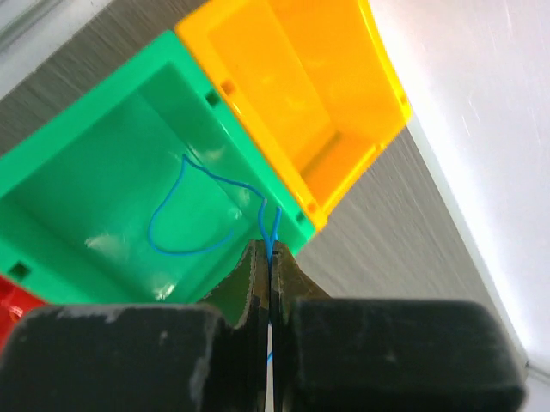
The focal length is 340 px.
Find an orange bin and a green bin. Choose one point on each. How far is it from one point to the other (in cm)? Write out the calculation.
Orange bin: pixel (284, 77), depth ≈ 27.1 cm
Green bin: pixel (51, 180), depth ≈ 19.6 cm
Offset in the image plane ≈ 16.4 cm
Depth offset = 27.1 - 19.6 = 7.5 cm
Distance = sqrt(offset in the image plane^2 + depth offset^2) = sqrt(16.4^2 + 7.5^2) = 18.0 cm
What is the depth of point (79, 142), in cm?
20.0
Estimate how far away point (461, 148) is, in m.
0.39
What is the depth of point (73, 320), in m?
0.03
